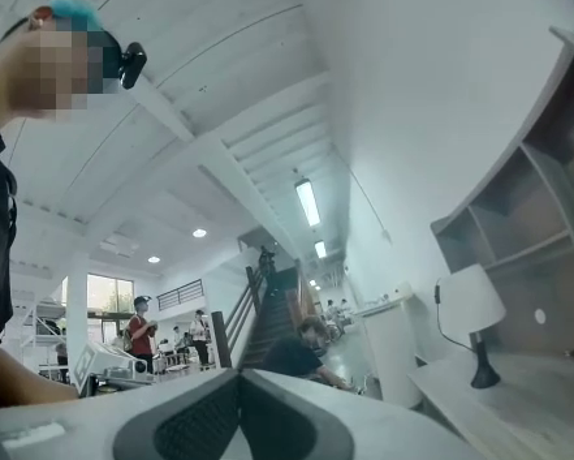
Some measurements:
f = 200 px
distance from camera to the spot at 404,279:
5.6 feet
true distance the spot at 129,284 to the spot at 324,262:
13.6 feet
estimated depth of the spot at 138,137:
4.9 feet
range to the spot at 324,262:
13.1 feet
